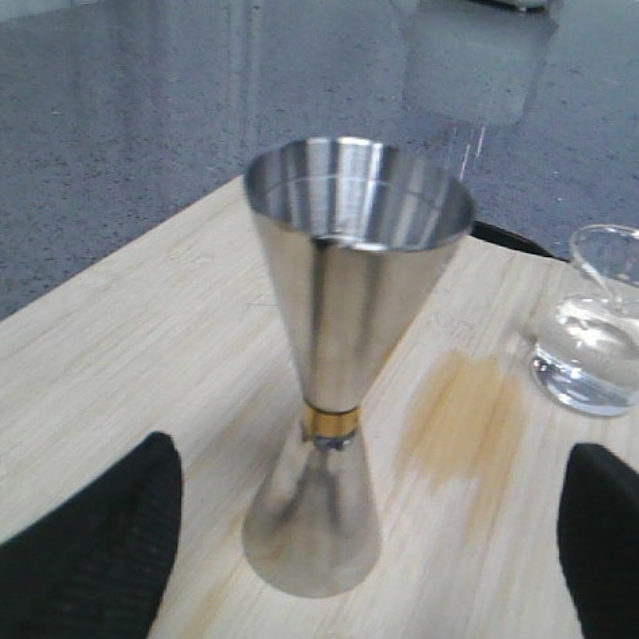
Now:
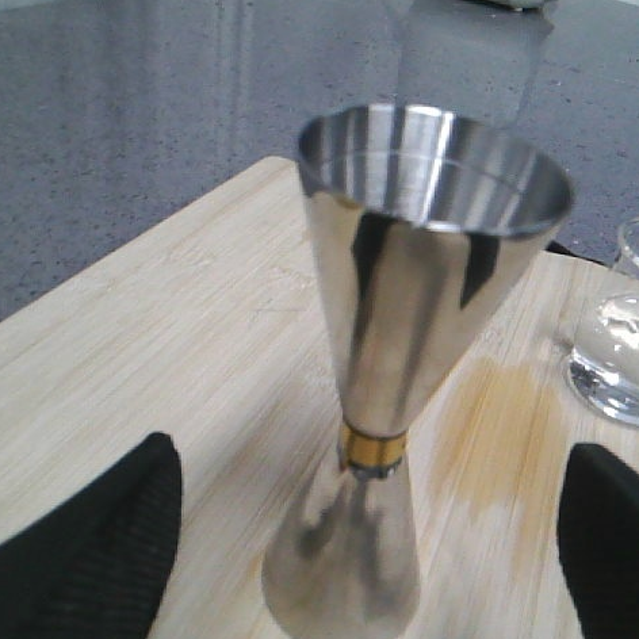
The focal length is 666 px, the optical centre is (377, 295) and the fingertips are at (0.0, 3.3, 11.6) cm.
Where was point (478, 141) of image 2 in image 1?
[402, 165]
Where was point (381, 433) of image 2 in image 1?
[334, 409]
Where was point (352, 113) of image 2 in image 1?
[291, 147]
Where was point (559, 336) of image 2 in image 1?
[528, 332]
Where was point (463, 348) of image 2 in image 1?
[395, 341]
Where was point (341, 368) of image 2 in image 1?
[299, 357]
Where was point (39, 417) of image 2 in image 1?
[50, 394]
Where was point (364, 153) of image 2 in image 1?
[307, 178]
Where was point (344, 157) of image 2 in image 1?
[288, 183]
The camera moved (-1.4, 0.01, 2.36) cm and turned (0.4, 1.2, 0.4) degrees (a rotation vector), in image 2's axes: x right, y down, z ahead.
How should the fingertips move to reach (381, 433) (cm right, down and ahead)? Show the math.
Match in image 1: (334, 409)
Lens distortion: small
Without the rotation = (334, 409) rotated by (-0.4, -1.2, -0.4) degrees = (321, 414)
Disparity in x = 321 − 381 = -60 px
Pixels from centre = 321 − 377 = -56 px
Depth = (focal length × move right − pixels from centre × move ahead) ÷ disparity = (666 × (-1.4) − (-56) × 2.36) ÷ (-60) = (-932.4 − (-132.16)) ÷ (-60) = -800.24 ÷ (-60) = 13.3 cm
Right of the camera = (x − centre x) × depth ÷ focal length = (381 − 377) × 13.3 ÷ 666 = 0.1 cm
Down from the camera = (y − centre y) × depth ÷ focal length = (433 − 295) × 13.3 ÷ 666 = 2.8 cm
Offset = (right, down, depth) − fingertips = (0.1, 2.8, 13.3) − (0.0, 3.3, 11.6) = (0.1, -0.5, 1.7) cm
If I closed now, would that point be between the fingertips? no
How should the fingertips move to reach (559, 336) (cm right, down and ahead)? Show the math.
Match in image 1: (528, 332)
Lens distortion: small
Without the rotation = (528, 332) rotated by (-0.4, -1.2, -0.4) degrees = (514, 335)
Disparity in x = 514 − 559 = -45 px
Pixels from centre = 514 − 377 = 137 px
Depth = (focal length × move right − pixels from centre × move ahead) ÷ disparity = (666 × (-1.4) − 137 × 2.36) ÷ (-45) = (-932.4 − 323.32) ÷ (-45) = -1255.72 ÷ (-45) = 27.9 cm
Right of the camera = (x − centre x) × depth ÷ focal length = (559 − 377) × 27.9 ÷ 666 = 7.6 cm
Down from the camera = (y − centre y) × depth ÷ focal length = (336 − 295) × 27.9 ÷ 666 = 1.7 cm
Offset = (right, down, depth) − fingertips = (7.6, 1.7, 27.9) − (0.0, 3.3, 11.6) = (7.6, -1.6, 16.3) cm
If I closed now, would that point be between the fingertips? no
